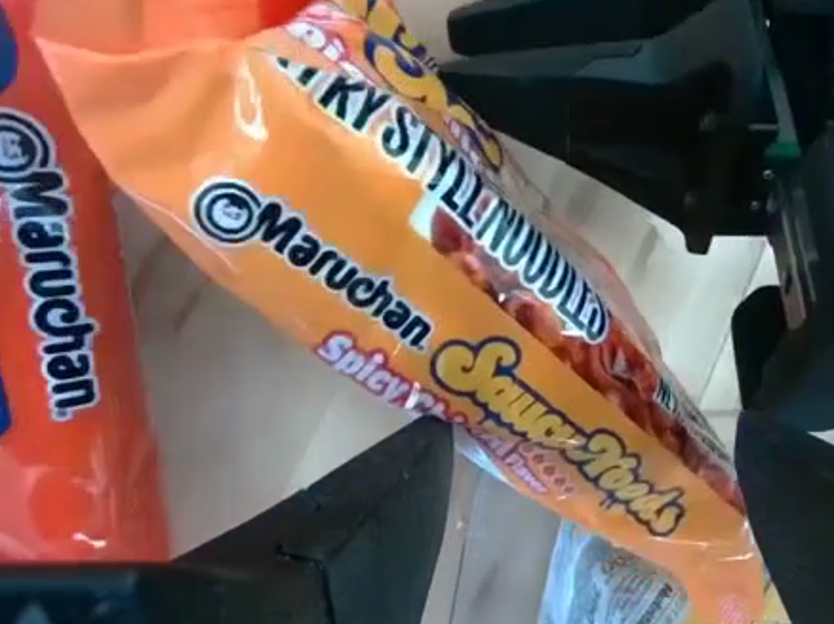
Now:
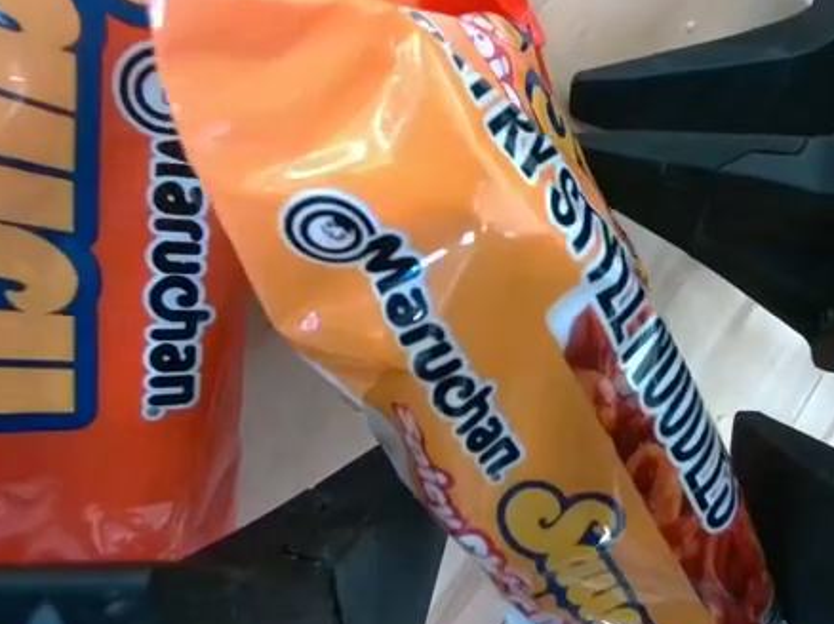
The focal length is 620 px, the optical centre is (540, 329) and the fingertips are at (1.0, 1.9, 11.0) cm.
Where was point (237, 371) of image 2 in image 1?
[131, 373]
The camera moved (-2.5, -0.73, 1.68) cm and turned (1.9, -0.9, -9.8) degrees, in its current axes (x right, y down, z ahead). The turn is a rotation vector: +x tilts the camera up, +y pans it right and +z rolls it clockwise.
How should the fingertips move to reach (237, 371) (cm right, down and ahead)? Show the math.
Match in image 1: (131, 373)
Lens distortion: small
Corrected for the turn = (131, 373) rotated by (-1.9, 0.9, 9.8) degrees = (141, 324)
Shift in x = 141 - 237 = -96 px
Pixels from centre = 141 - 540 = -399 px
Depth = (focal length × move right - pixels from centre × move ahead) / shift = (620 × (-2.5) - (-399) × 1.68) / (-96) = (-1550 - (-670.32)) / (-96) = -879.68 / (-96) = 9.2 cm
Right of the camera = (x - centre x) × depth / focal length = (237 - 540) × 9.2 / 620 = -4.5 cm
Down from the camera = (y - centre y) × depth / focal length = (371 - 329) × 9.2 / 620 = 0.6 cm
From the fingertips = (right, down, depth) - fingertips = (-4.5, 0.6, 9.2) - (1.0, 1.9, 11.0) = (-5.5, -1.3, -1.8) cm
Is that point where the fingertips would close? no
